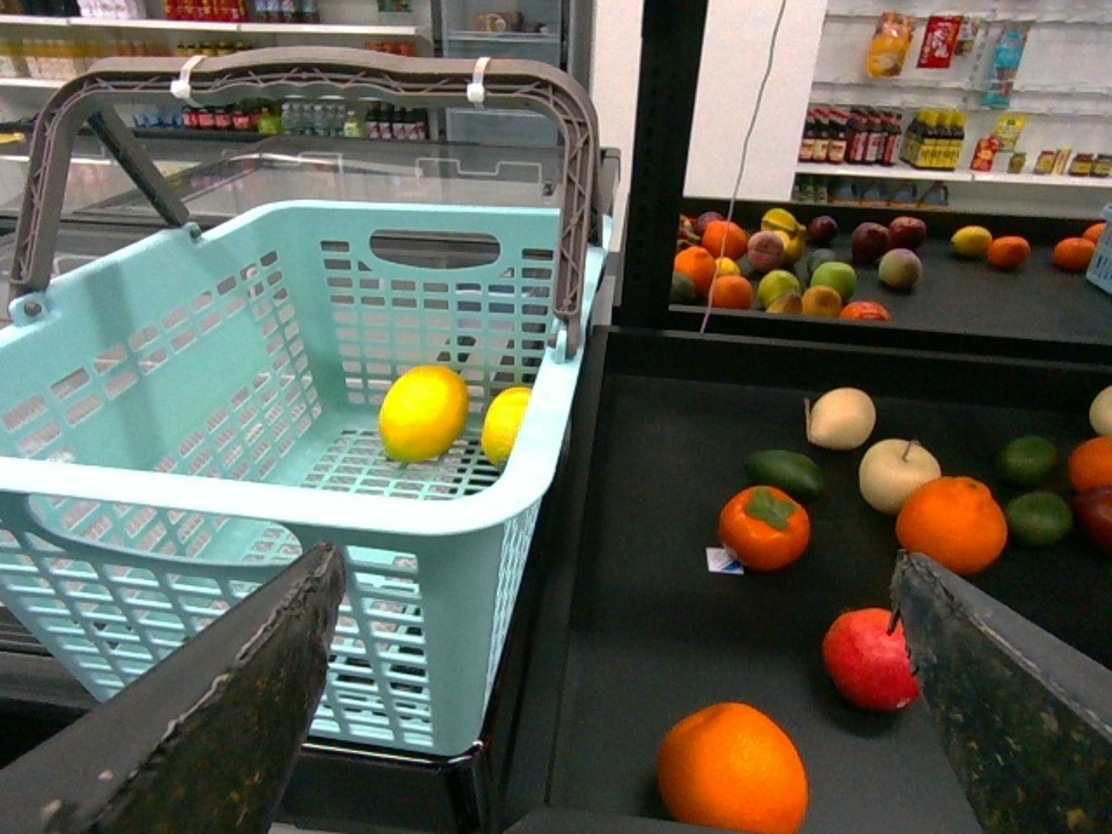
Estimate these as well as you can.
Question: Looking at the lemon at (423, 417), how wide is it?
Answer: 6.7 cm

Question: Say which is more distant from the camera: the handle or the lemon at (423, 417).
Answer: the lemon

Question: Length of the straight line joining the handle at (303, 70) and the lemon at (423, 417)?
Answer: 26.1 cm

